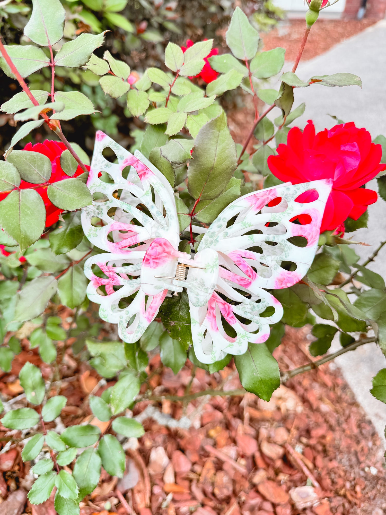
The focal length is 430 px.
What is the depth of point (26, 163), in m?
0.230
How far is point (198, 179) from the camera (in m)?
0.222
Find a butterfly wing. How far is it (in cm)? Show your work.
Position in the image: (128, 237)
Opposite edges: (125, 149), (132, 341)
Apparent size = √((132 − 125)² + (341 − 149)²) = 192 px
Real size ≈ 10.3 cm
Distance = focal length × real size ÷ apparent size = 430 × 10.3 ÷ 192 = 23.1 cm
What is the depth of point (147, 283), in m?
0.205
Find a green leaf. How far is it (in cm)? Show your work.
Position in the image: (212, 160)
Opposite edges: (199, 197), (224, 114)
Apparent size = √((224 − 199)² + (197 − 114)²) = 87 px
Real size ≈ 4.3 cm
Distance = focal length × real size ÷ apparent size = 430 × 4.3 ÷ 87 = 21.3 cm
